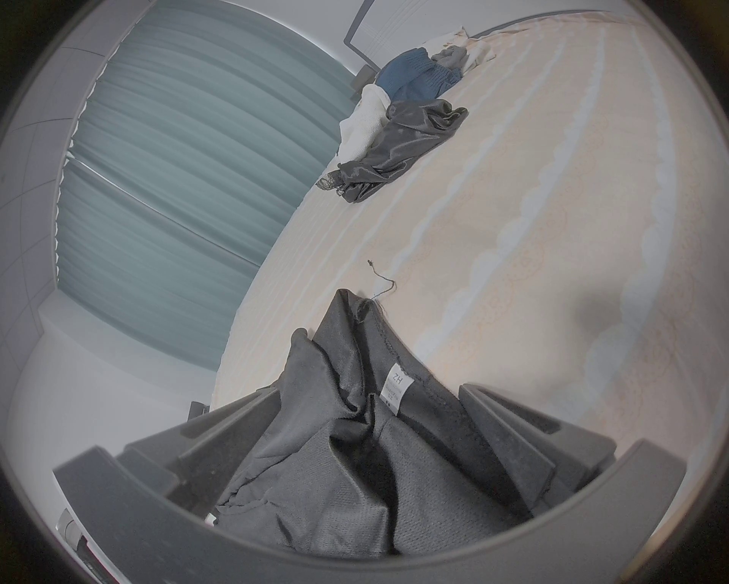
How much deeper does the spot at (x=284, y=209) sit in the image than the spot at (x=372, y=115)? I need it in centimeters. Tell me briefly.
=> 116.0 cm.
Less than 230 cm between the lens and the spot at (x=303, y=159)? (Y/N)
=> Y
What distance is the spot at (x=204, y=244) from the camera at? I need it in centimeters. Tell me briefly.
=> Estimated at 132.1 cm.
